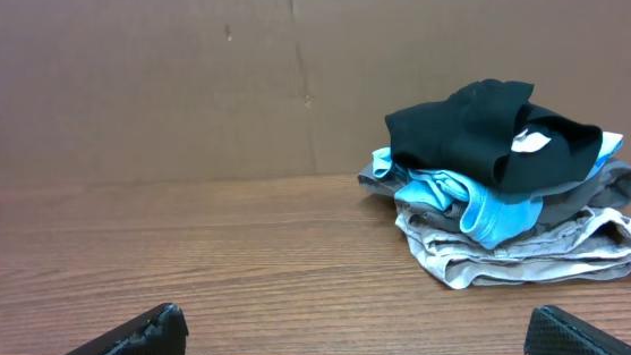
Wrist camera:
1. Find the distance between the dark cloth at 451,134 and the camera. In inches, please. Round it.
15 inches
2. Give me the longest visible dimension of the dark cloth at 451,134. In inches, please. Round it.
8 inches
